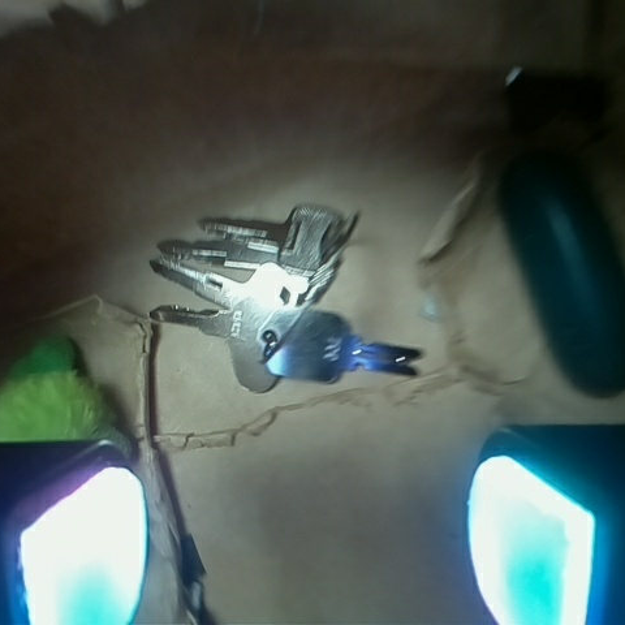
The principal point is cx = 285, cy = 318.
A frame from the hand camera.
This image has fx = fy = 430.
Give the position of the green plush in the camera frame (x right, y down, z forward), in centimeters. (-7.3, 2.2, 12.3)
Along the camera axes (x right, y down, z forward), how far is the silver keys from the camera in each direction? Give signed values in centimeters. (-0.6, -0.9, 14.8)
